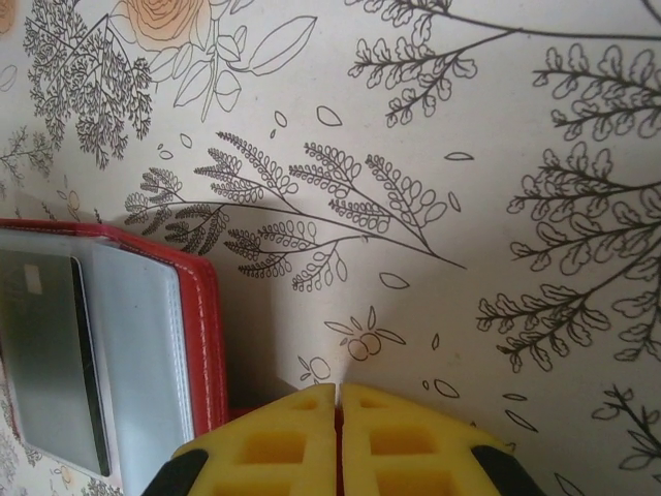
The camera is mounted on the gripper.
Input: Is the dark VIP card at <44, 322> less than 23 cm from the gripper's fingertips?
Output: yes
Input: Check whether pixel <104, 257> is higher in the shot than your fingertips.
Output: yes
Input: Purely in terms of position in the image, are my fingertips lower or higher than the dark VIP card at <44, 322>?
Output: lower
